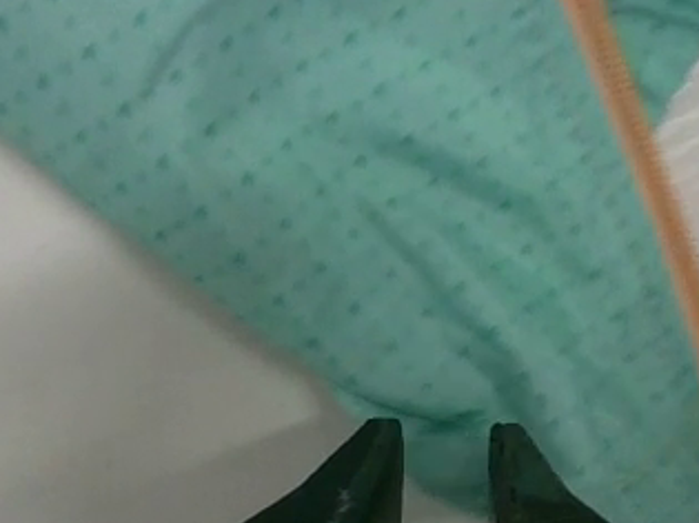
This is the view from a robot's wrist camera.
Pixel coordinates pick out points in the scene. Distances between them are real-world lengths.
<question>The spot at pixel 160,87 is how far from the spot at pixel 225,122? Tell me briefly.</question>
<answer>About 1.1 cm, straight-line.</answer>
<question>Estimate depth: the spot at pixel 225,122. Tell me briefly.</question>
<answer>Looks like 15.3 cm.</answer>
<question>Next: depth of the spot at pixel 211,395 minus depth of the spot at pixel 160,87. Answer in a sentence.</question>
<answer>The spot at pixel 211,395 is 2.3 cm farther back.</answer>
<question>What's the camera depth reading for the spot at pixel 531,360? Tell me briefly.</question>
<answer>16.0 cm.</answer>
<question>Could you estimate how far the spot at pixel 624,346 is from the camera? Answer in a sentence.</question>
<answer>I'd estimate 16.6 cm.</answer>
